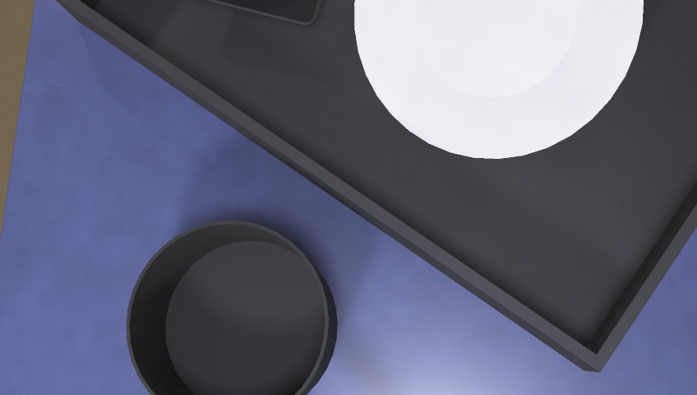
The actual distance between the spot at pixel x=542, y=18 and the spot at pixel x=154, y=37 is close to 14.9 inches.
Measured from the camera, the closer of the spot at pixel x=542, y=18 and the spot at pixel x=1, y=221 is the spot at pixel x=542, y=18.
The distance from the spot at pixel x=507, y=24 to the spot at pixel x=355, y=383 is 13.9 inches.
